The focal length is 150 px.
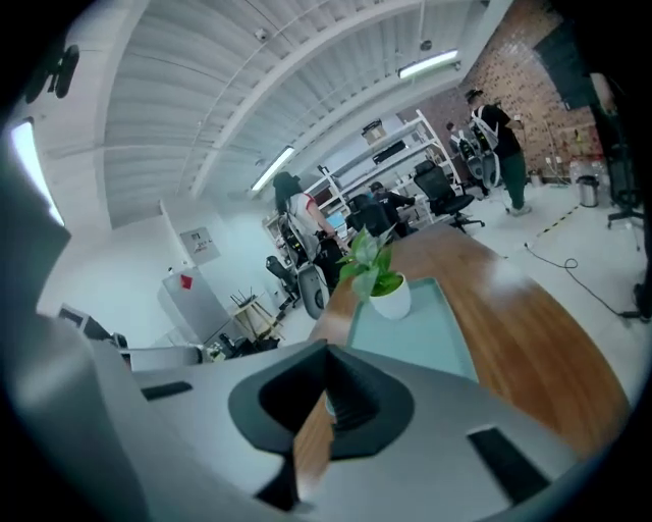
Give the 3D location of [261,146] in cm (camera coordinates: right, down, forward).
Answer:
(-121.9, -212.0, 235.4)

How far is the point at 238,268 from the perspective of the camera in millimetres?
2599

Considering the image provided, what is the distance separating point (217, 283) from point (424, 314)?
2.709 m

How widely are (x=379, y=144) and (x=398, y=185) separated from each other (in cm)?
82.5

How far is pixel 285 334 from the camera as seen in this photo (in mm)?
2166

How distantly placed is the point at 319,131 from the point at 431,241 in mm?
3266

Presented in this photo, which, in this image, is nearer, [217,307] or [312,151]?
[217,307]

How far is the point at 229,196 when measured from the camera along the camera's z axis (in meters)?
3.026

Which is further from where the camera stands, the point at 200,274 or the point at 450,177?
the point at 450,177

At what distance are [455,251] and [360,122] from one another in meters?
3.568

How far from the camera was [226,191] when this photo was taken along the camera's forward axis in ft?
9.722

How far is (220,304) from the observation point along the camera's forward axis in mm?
1830

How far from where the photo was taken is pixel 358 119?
253.0 centimetres

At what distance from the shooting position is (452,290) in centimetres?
30.6

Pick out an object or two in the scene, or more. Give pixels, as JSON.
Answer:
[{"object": "flower", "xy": [379, 270]}]

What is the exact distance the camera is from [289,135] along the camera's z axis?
247.3 centimetres

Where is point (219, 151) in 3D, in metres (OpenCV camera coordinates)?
(-1.518, -1.540, 1.645)
